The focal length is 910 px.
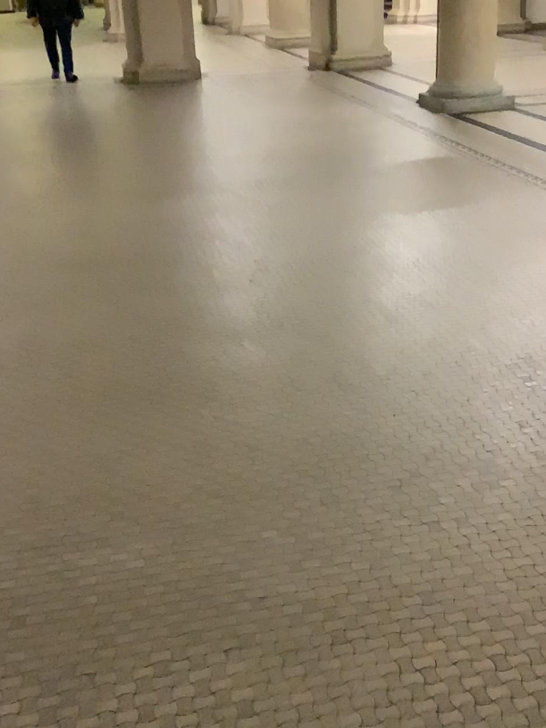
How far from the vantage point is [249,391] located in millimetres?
3232

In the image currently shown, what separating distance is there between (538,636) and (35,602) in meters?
1.17

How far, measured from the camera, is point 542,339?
351cm

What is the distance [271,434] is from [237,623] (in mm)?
918

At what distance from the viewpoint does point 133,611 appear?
2162 millimetres

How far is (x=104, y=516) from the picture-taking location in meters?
2.55

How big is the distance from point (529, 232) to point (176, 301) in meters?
2.00

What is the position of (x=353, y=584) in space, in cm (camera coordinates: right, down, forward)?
(19, 53, 221)

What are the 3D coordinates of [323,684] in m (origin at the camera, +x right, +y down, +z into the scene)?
(0.10, 0.67, 1.91)

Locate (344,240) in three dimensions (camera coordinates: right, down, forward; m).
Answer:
(0.37, -0.64, 4.73)

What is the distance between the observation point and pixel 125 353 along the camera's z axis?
3.60 metres

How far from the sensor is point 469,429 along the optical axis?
9.48ft

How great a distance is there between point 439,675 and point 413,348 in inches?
68.5

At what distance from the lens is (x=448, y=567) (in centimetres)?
226

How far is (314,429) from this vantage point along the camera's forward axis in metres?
2.95

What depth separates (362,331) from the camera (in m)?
3.67
